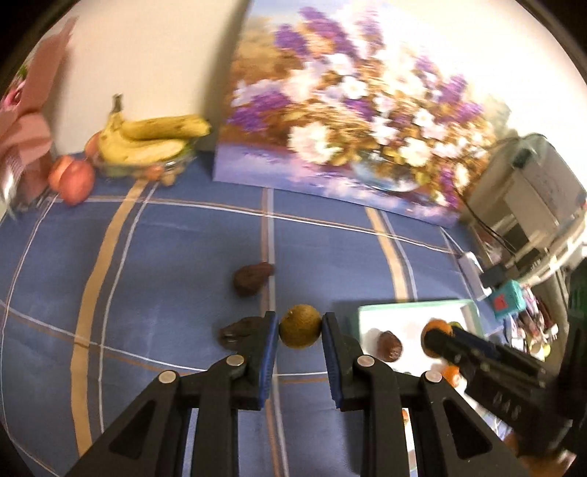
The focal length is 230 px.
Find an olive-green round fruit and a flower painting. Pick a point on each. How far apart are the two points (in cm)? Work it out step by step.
Olive-green round fruit: at (300, 327), depth ≈ 11.9 cm
Flower painting: at (337, 106), depth ≈ 29.0 cm
Offset across the image ≈ 28.0 cm
Depth offset = 29.0 − 11.9 = 17.1 cm
Straight-line distance = √(offset across the image² + depth offset²) = √(28.0² + 17.1²) = 32.8 cm
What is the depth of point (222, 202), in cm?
32.8
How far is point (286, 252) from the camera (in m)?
0.31
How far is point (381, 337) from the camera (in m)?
0.26
